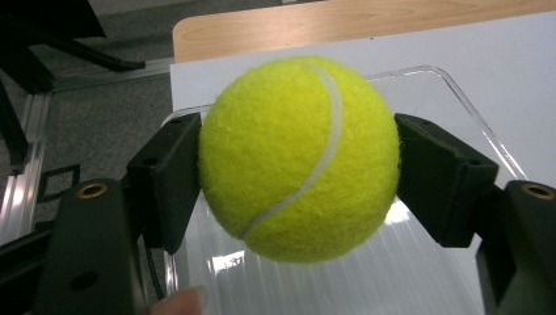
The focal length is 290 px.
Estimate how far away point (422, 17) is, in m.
0.347
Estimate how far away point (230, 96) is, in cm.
9.3
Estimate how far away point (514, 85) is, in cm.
26.1
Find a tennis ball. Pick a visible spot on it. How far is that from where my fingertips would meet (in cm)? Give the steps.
Where the fingertips would meet: at (290, 145), depth ≈ 10.8 cm
Tennis ball: at (299, 146), depth ≈ 7.9 cm
Forward = object depth − fingertip depth = 7.9 − 10.8 = -2.9 cm
Right of the fingertips ≈ 0.1 cm
Down from the fingertips ≈ 0.1 cm
Distance = √(forward² + right² + down²) = √((-2.9)² + 0.1² + 0.1²) = 2.9 cm
